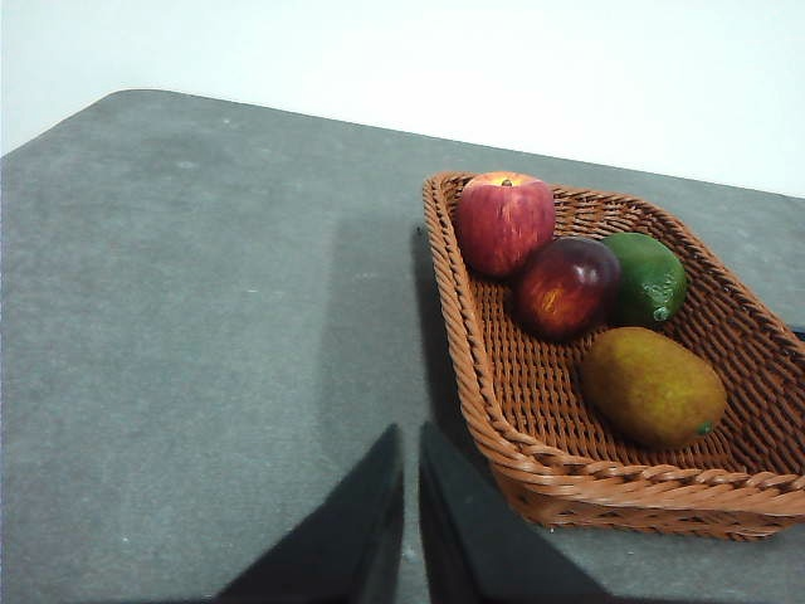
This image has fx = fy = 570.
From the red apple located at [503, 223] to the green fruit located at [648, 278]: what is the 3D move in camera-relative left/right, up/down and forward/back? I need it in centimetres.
right 8.7 cm; down 3.6 cm; back 1.4 cm
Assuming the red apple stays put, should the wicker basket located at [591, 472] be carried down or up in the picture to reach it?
up
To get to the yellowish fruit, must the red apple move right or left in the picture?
right
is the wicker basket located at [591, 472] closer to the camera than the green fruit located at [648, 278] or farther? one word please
closer
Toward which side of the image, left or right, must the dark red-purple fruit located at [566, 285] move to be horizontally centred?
left
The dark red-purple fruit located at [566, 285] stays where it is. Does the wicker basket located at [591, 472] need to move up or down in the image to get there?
up
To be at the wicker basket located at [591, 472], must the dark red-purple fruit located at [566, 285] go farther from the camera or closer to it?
closer
